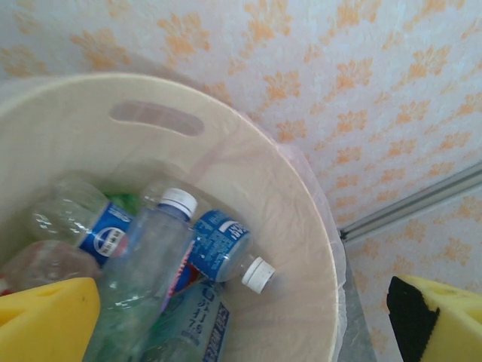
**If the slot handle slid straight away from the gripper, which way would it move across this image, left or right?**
left

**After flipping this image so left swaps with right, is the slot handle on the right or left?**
right

